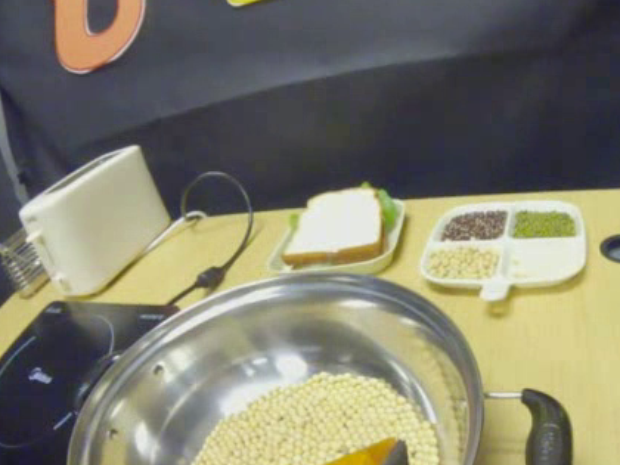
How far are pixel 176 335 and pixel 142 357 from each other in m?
0.036

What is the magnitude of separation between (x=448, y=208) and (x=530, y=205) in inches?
4.38

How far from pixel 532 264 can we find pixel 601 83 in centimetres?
37.5

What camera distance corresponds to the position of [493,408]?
275 mm

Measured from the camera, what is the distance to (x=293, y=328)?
0.349 m

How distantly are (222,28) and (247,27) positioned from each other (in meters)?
0.049

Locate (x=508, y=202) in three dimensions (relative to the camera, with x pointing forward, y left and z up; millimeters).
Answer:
(507, -224, 40)

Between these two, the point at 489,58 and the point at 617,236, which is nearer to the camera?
the point at 617,236

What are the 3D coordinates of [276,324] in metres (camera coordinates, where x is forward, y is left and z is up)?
(0.353, 0.028, -0.075)

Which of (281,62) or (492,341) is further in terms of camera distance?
(281,62)

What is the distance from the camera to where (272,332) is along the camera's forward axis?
1.162ft

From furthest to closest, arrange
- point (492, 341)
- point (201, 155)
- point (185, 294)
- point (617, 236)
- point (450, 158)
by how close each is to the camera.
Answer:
1. point (201, 155)
2. point (450, 158)
3. point (185, 294)
4. point (617, 236)
5. point (492, 341)

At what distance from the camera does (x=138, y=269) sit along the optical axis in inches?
27.65

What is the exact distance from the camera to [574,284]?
0.357 metres

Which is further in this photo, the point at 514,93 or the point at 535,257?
the point at 514,93

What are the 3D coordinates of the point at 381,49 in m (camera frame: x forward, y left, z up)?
(0.656, -0.083, 0.304)

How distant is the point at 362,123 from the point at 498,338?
48.2cm

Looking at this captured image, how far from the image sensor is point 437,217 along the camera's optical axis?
1.824ft

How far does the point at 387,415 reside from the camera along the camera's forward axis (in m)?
0.274

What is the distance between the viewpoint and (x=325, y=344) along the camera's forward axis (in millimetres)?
338

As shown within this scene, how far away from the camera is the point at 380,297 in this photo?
31.0 centimetres

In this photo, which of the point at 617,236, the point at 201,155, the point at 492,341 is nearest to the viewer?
the point at 492,341

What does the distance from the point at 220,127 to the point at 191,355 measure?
1.801 ft
